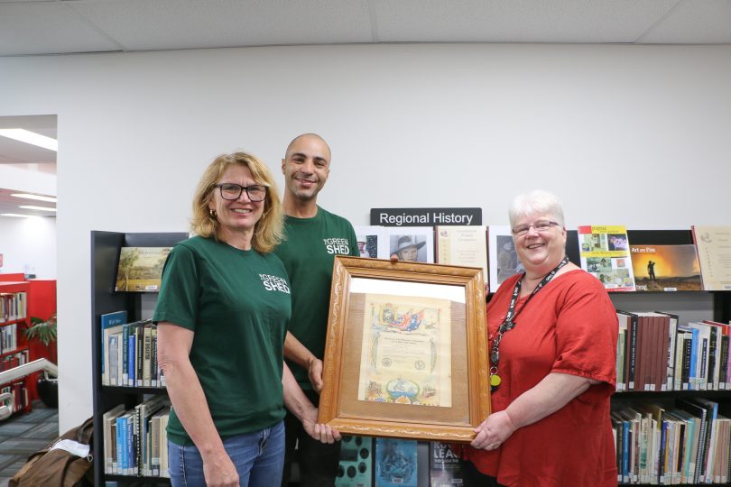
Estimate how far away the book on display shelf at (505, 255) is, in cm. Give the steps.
Edge pixels: (492, 225), (495, 292)
Physical size ≈ 38.8 cm
Size in the image = √((495 − 492)² + (292 − 225)²) = 67 px
Focal length ≈ 400 px
Distance from the camera = focal length × physical size / size in the image = 400 × 38.8 / 67 = 231.6 cm
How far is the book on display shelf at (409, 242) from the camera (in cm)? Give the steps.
Edge pixels: (385, 245), (433, 245)
Physical size ≈ 29.2 cm
Size in the image = 433 − 385 = 48 px
Distance from the camera = focal length × physical size / size in the image = 400 × 29.2 / 48 = 243.3 cm
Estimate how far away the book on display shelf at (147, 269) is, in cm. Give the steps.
Edge pixels: (114, 290), (172, 247)
Physical size ≈ 45.2 cm
Size in the image = √((172 − 114)² + (290 − 247)²) = 72 px
Distance from the camera = focal length × physical size / size in the image = 400 × 45.2 / 72 = 251.1 cm
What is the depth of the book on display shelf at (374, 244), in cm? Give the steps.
Edge pixels: (356, 241), (388, 241)
Physical size ≈ 18.8 cm
Size in the image = 388 − 356 = 32 px
Distance from the camera = focal length × physical size / size in the image = 400 × 18.8 / 32 = 235.0 cm
